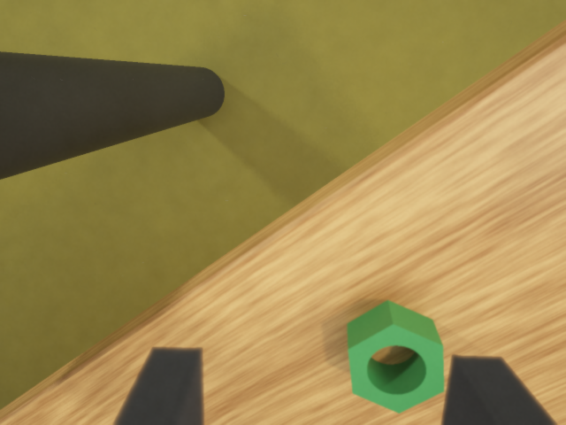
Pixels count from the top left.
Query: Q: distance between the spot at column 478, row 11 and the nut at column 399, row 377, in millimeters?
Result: ~696 mm
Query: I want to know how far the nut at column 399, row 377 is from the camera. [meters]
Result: ~0.193 m
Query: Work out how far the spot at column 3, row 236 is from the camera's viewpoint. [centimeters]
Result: ~93.4 cm
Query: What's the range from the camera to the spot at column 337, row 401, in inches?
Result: ~8.4 in
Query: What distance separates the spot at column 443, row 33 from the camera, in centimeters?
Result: ~71.1 cm
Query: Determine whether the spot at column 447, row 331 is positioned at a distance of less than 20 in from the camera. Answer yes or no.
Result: Yes
